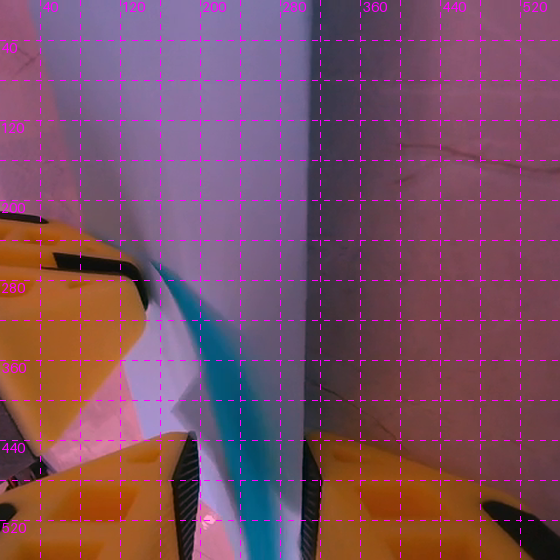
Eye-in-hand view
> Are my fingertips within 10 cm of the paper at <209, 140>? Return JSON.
{"estimate": true}
